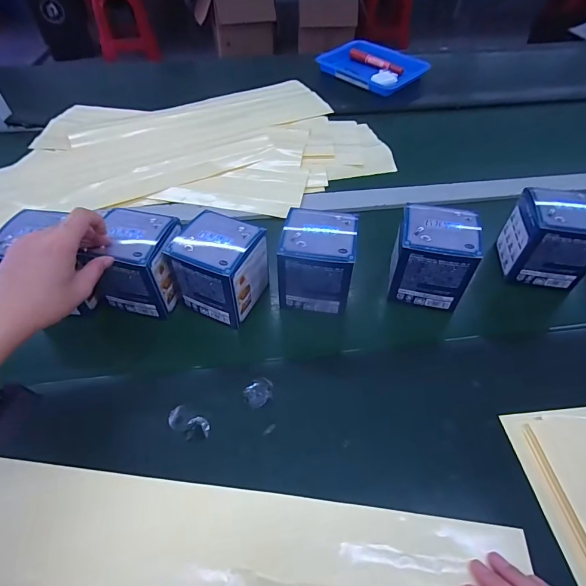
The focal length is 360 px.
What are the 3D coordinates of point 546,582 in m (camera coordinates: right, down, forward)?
(0.189, 0.216, 0.270)

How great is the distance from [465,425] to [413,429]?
52mm

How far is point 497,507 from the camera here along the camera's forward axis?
309 mm

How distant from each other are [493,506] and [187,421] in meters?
0.28

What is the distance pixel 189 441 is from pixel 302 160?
1.542ft

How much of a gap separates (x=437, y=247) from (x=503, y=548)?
0.27 metres

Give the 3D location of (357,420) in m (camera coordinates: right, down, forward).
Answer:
(0.064, 0.125, 0.355)

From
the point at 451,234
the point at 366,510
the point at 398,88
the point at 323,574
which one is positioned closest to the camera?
the point at 323,574

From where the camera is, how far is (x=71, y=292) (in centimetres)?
31.2

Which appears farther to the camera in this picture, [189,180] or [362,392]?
[189,180]

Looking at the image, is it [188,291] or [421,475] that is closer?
[421,475]

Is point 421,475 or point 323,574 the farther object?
point 421,475

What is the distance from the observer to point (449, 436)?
1.130 ft

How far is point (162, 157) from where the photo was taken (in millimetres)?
606

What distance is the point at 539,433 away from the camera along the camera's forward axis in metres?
0.33

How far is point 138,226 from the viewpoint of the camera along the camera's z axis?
394mm

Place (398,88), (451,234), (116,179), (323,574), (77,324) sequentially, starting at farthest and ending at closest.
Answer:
(398,88)
(116,179)
(77,324)
(451,234)
(323,574)

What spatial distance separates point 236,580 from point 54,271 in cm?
27.8

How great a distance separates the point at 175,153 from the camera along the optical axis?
2.016ft

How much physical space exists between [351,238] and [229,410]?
8.47 inches

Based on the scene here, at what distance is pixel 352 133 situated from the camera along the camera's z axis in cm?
68.0

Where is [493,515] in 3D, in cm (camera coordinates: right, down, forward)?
(16.9, 18.8, 30.6)

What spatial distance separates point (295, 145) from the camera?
633mm
